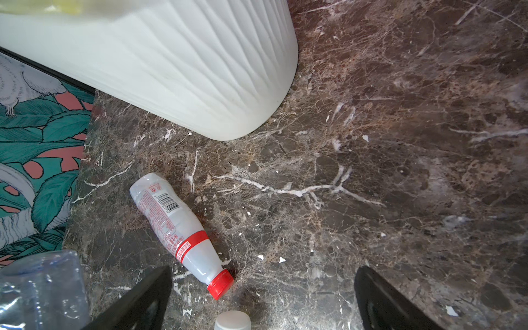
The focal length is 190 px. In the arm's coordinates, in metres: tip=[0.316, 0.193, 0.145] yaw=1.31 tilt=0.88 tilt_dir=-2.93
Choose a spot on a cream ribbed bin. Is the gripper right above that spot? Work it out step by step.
Cream ribbed bin: pixel (171, 71)
Where the gripper would land: (318, 251)
Offset right in the picture ~ -0.077 m
Offset up in the picture ~ 0.138 m
Picture right, in the arm's axes = (cos(yaw), sin(yaw)) = (cos(1.31), sin(1.31)) = (0.258, 0.966)
Picture up, in the arm's axes = (-sin(yaw), cos(yaw)) = (-0.966, 0.258)
Move = offset right * picture right + offset up * picture up = -0.077 * (0.258, 0.966) + 0.138 * (-0.966, 0.258) = (-0.153, -0.039) m
New position = tip + move = (0.316, 0.193) + (-0.153, -0.039) = (0.163, 0.154) m
Distance to move = sqrt((-0.153)**2 + (-0.039)**2) = 0.158 m
Lined up (within 0.02 m)? 0.158 >= 0.02, so no
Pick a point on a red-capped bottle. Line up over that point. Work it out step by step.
Red-capped bottle: pixel (177, 225)
Where the gripper would land: (318, 251)
Offset right in the picture ~ -0.168 m
Offset up in the picture ~ 0.025 m
Picture right, in the arm's axes = (cos(yaw), sin(yaw)) = (cos(1.31), sin(1.31)) = (0.258, 0.966)
Picture up, in the arm's axes = (-sin(yaw), cos(yaw)) = (-0.966, 0.258)
Move = offset right * picture right + offset up * picture up = -0.168 * (0.258, 0.966) + 0.025 * (-0.966, 0.258) = (-0.067, -0.156) m
New position = tip + move = (0.316, 0.193) + (-0.067, -0.156) = (0.249, 0.037) m
Distance to move = sqrt((-0.067)**2 + (-0.156)**2) = 0.170 m
Lined up before the move (within 0.02 m)? 0.170 >= 0.02, so no
